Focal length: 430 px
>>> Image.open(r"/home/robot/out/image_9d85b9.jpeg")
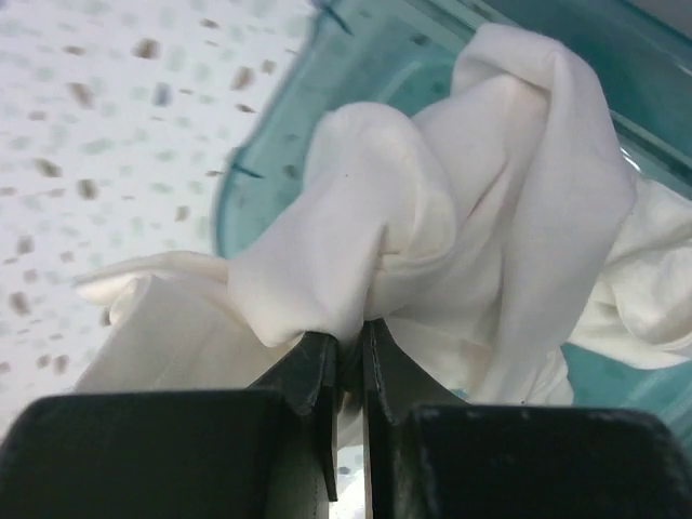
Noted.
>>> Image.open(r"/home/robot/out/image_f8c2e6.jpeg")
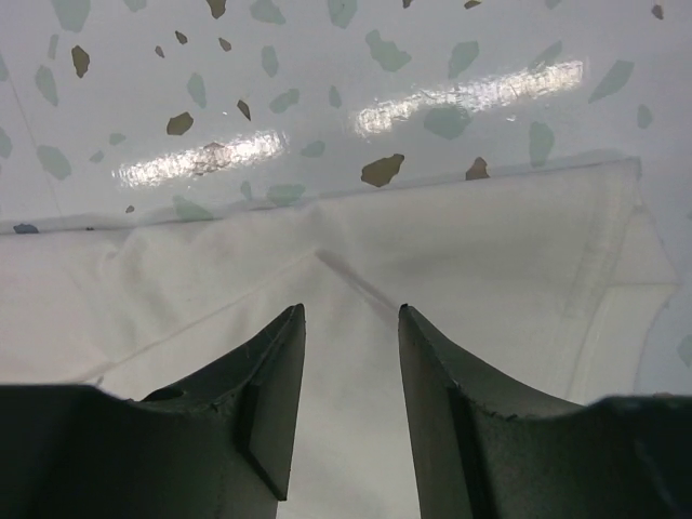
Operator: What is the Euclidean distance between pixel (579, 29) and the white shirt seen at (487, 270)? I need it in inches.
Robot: About 3.8 inches, straight-line.
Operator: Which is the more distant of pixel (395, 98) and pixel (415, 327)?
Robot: Farther: pixel (395, 98)
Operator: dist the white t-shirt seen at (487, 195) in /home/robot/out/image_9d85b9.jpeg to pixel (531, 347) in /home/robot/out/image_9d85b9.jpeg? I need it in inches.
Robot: Roughly 2.3 inches.
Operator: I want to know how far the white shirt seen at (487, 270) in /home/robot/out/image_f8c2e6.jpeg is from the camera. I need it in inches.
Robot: 7.3 inches.
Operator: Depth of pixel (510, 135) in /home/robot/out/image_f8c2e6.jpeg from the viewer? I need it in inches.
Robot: 6.6 inches or so.
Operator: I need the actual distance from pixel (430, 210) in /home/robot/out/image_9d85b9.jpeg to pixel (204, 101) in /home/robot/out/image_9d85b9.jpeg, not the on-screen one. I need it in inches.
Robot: 11.0 inches
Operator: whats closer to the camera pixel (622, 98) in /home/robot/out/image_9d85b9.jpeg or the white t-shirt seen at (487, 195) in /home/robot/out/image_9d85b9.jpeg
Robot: The white t-shirt seen at (487, 195) in /home/robot/out/image_9d85b9.jpeg sits closer.
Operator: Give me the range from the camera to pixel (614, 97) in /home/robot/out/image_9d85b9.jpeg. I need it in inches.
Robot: Roughly 9.9 inches.
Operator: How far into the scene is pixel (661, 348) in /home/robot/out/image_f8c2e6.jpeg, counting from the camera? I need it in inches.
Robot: 7.2 inches, roughly.
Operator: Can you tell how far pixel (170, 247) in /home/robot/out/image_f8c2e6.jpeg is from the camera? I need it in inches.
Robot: Pixel (170, 247) in /home/robot/out/image_f8c2e6.jpeg sits about 8.0 inches away.
